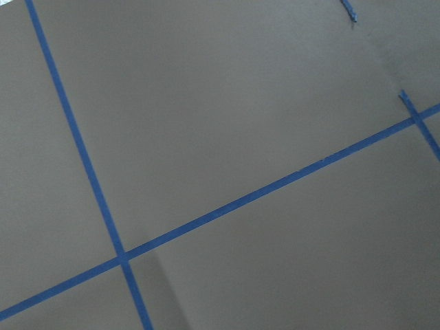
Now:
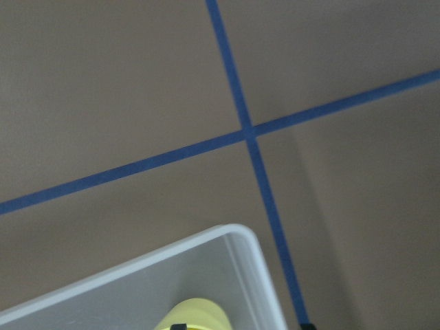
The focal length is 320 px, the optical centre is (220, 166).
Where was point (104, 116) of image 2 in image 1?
[13, 262]
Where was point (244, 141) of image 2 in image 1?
[119, 266]
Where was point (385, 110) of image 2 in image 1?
[225, 224]
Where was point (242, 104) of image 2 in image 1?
[115, 237]
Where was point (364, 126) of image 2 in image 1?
[210, 240]
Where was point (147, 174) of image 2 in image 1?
[47, 303]
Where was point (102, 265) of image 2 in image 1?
out of view
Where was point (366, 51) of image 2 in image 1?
[205, 181]
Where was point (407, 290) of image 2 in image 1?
out of view
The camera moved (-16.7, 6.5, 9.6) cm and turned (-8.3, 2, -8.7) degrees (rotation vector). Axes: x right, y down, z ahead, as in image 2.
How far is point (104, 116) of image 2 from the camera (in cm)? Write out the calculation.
Match in image 1: (13, 262)
Lens distortion: small
With the camera's turn undone = (13, 262) rotated by (8.3, -2, 8.7) degrees = (-6, 182)
Shift in x = -6 − 104 = -110 px
Pixels from centre = -6 − 220 = -226 px
Depth = (focal length × move right − pixels from centre × move ahead) / shift = (320 × (-16.7) − (-226) × 9.6) / (-110) = (-5344 − (-2169.6)) / (-110) = -3174.4 / (-110) = 28.9 cm
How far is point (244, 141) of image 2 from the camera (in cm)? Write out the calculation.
Match in image 1: (119, 266)
Lens distortion: small
With the camera's turn undone = (119, 266) rotated by (8.3, -2, 8.7) degrees = (100, 201)
Shift in x = 100 − 244 = -144 px
Pixels from centre = 100 − 220 = -120 px
Depth = (focal length × move right − pixels from centre × move ahead) / shift = (320 × (-16.7) − (-120) × 9.6) / (-144) = (-5344 − (-1152)) / (-144) = -4192 / (-144) = 29.1 cm
